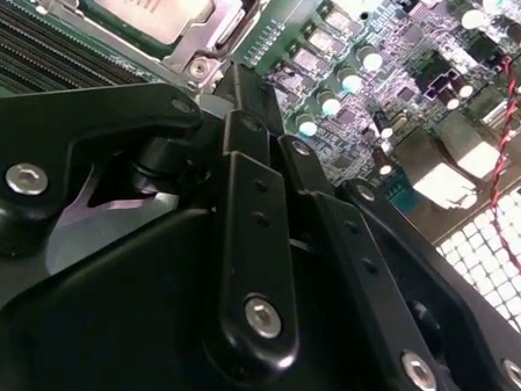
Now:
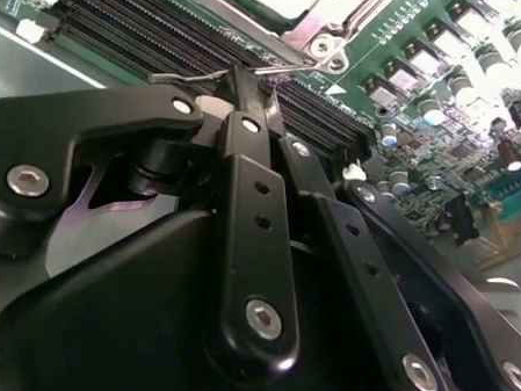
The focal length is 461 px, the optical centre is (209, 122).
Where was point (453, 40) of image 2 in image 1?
[311, 58]
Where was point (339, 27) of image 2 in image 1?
[212, 50]
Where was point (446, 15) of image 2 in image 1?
[301, 37]
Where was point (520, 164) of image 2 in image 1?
[389, 168]
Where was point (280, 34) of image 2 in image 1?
[161, 59]
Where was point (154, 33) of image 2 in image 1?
[53, 64]
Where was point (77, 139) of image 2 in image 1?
on the gripper
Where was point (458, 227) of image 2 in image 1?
hidden
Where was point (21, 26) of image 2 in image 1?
out of view
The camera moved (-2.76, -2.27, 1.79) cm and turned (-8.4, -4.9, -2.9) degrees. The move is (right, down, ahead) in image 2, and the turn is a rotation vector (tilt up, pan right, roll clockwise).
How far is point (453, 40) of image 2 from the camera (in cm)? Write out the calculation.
Match in image 1: (311, 58)
Lens distortion: small
Without the rotation = (311, 58) rotated by (8.4, 4.9, 2.9) degrees = (362, -9)
Shift in x = 362 − 453 = -91 px
Pixels from centre = 362 − 209 = 153 px
Depth = (focal length × move right − pixels from centre × move ahead) / shift = (461 × (-2.76) − 153 × 1.79) / (-91) = (-1272.36 − 273.87) / (-91) = -1546.23 / (-91) = 17.0 cm
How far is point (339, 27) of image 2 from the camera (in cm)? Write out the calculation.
Match in image 1: (212, 50)
Lens distortion: small
Without the rotation = (212, 50) rotated by (8.4, 4.9, 2.9) degrees = (258, -21)
Shift in x = 258 − 339 = -81 px
Pixels from centre = 258 − 209 = 49 px
Depth = (focal length × move right − pixels from centre × move ahead) / shift = (461 × (-2.76) − 49 × 1.79) / (-81) = (-1272.36 − 87.71) / (-81) = -1360.07 / (-81) = 16.8 cm
